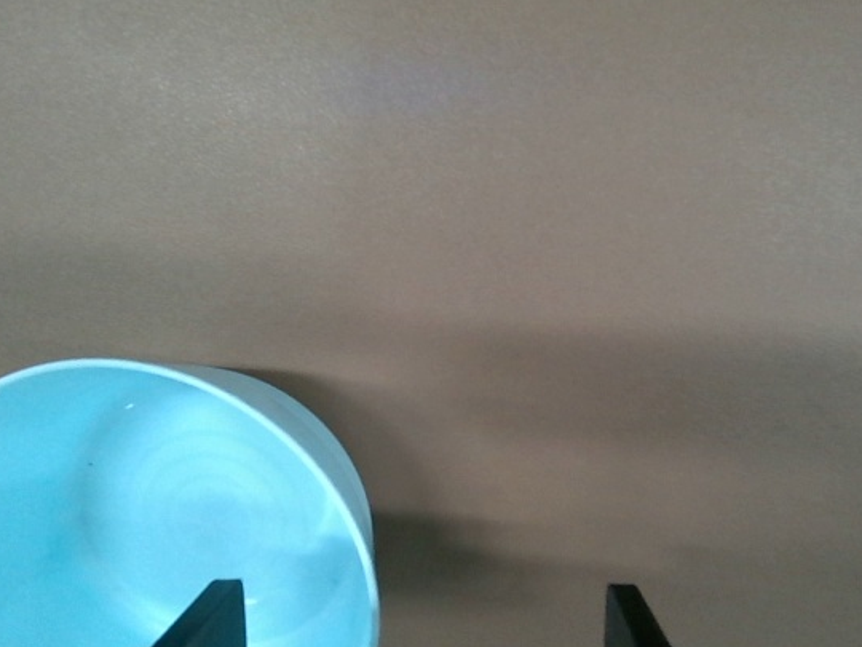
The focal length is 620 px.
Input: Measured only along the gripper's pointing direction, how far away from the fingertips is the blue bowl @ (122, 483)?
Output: approximately 2.5 cm
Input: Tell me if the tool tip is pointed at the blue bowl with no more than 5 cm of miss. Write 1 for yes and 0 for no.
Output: 0
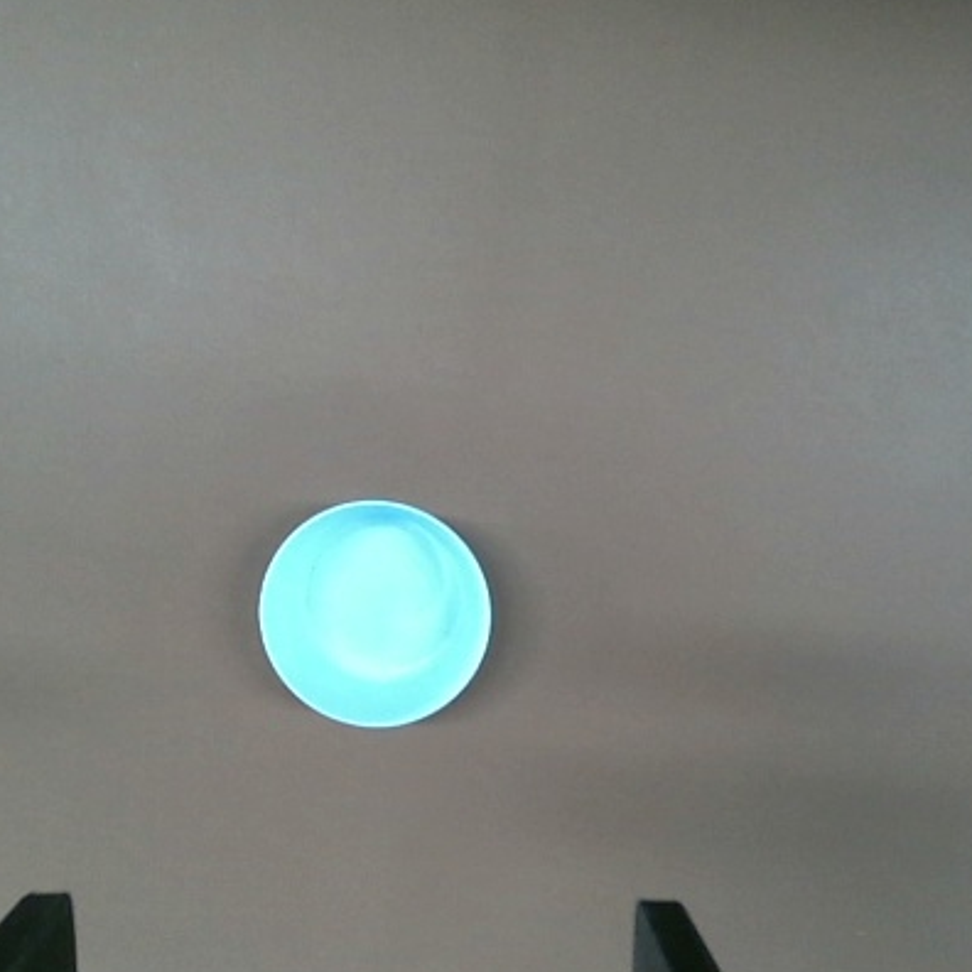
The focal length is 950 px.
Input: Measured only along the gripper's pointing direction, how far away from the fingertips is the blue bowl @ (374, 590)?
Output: approximately 36.9 cm
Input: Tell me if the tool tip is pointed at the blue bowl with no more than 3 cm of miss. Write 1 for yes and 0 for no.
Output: 1
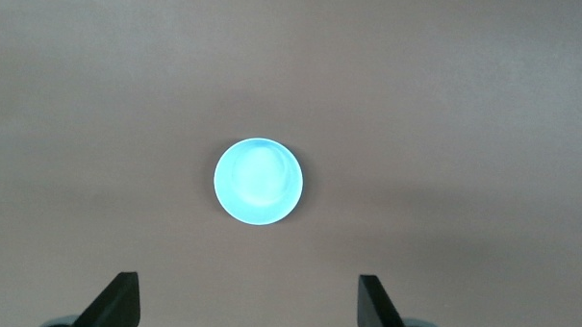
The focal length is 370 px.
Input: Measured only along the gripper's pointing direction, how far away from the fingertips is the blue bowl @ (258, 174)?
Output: approximately 37.8 cm
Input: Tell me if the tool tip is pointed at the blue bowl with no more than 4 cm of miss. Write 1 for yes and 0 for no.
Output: 1
